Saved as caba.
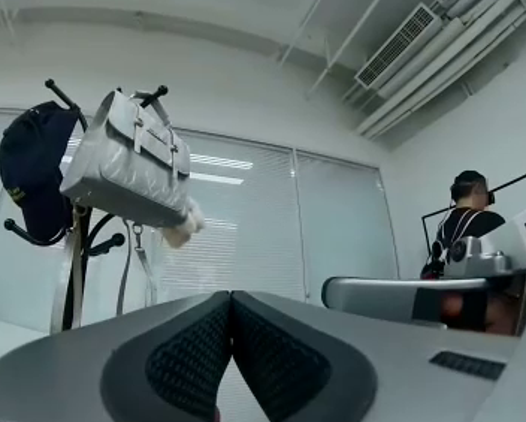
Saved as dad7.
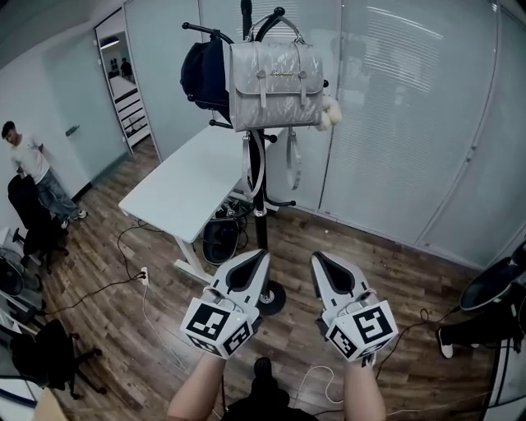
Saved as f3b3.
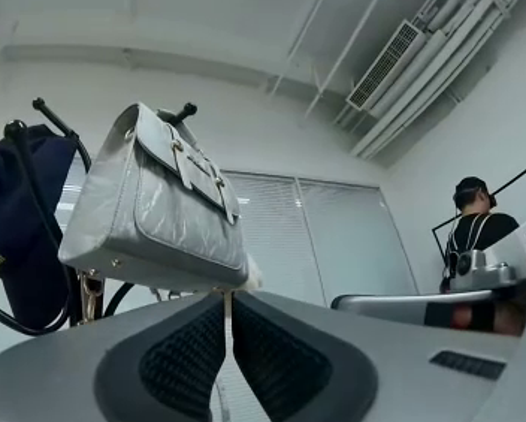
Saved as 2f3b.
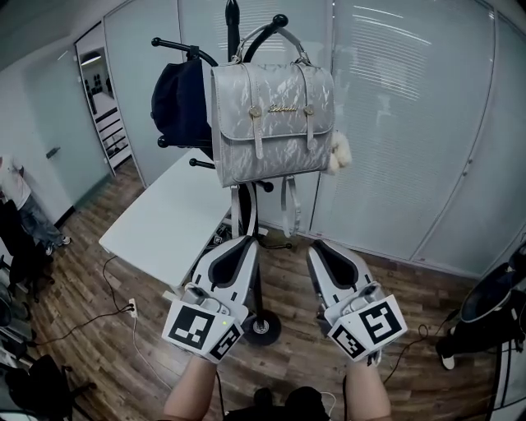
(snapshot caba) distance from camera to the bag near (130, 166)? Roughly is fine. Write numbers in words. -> Two hundred ninety-one millimetres
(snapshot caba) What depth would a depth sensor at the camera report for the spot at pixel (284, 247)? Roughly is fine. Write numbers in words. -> One thousand six hundred fifty-nine millimetres
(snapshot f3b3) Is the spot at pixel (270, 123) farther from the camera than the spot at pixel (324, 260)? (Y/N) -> Y
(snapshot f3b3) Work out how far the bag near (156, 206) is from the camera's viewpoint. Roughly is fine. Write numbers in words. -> One hundred seventy-six millimetres
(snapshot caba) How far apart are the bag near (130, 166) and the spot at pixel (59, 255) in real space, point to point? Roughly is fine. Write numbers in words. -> One thousand three hundred eighty-nine millimetres
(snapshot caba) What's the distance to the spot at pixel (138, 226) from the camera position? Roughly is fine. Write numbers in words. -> Three hundred seventy-seven millimetres
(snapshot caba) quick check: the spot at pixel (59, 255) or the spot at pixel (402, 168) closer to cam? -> The spot at pixel (59, 255)
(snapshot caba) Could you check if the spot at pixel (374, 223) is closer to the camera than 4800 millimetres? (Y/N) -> Y
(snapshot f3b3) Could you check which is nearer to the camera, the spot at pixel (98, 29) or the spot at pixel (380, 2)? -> The spot at pixel (98, 29)
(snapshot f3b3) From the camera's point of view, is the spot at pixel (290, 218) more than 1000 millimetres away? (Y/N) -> Y
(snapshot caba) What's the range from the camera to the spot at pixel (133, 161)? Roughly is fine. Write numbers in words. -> Two hundred ninety-six millimetres
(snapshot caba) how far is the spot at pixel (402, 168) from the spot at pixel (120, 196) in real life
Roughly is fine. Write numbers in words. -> Two thousand eight hundred thirty-two millimetres
